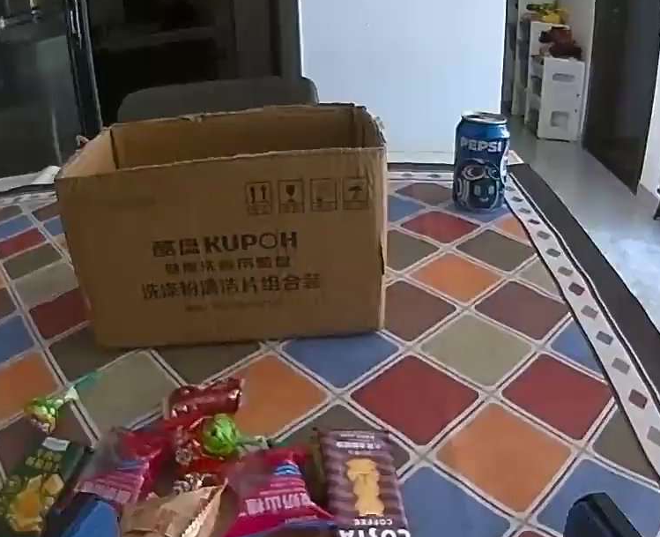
### Of the two, the point at (310, 483) and the point at (339, 298), which one is farther back?
the point at (339, 298)

### Who is nearer to the camera, the point at (596, 189) or the point at (124, 423)?
the point at (124, 423)

### Could you check if the point at (317, 22) is closer to the camera than 200 cm?
yes

### How far back from the lens is the point at (616, 533)? No need to be exact.
8 cm

### Find out if the point at (170, 259) is farther than 20 cm from the camera
yes

### Estimate the distance that separates the point at (317, 22) and the point at (310, 483). No need to be exact.
144 cm

